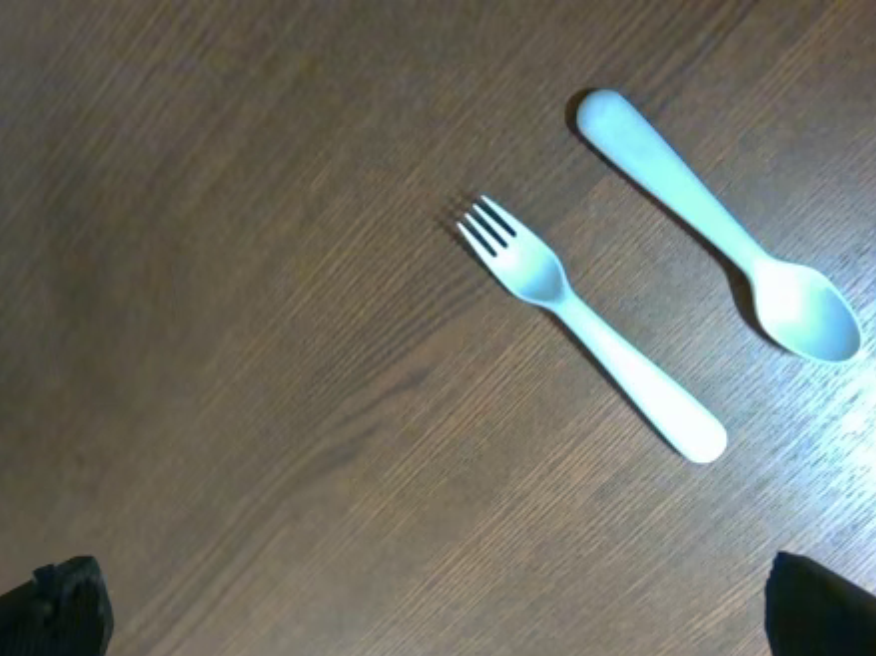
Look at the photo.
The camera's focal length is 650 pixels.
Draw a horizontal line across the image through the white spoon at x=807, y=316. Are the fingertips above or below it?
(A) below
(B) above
A
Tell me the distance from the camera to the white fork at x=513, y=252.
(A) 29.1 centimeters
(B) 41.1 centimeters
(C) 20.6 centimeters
A
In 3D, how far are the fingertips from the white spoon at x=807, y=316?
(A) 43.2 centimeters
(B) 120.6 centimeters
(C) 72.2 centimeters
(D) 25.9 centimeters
D
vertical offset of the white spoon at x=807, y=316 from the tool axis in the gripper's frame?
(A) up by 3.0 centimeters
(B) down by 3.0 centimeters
B
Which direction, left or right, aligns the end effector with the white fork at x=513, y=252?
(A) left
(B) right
B
